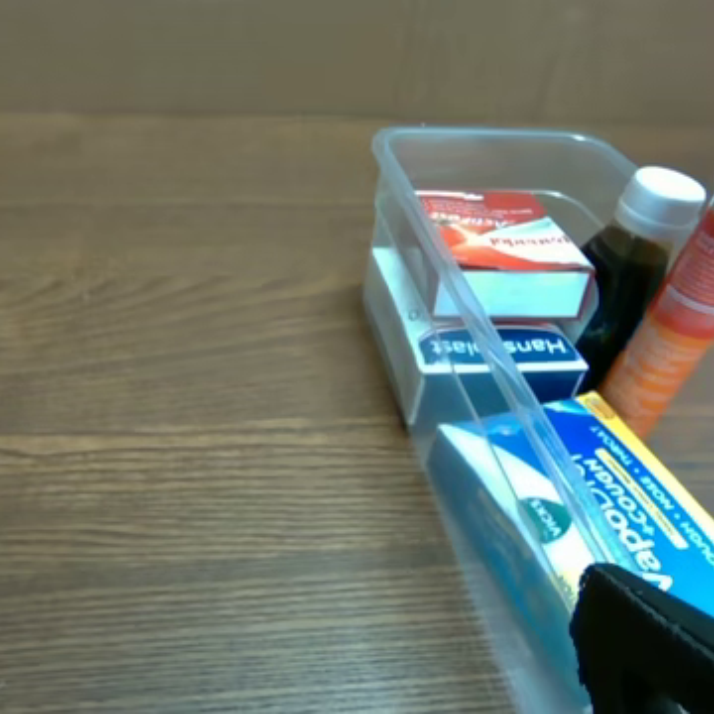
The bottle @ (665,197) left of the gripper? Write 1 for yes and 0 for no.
0
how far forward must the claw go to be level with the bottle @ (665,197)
About 19.8 cm.
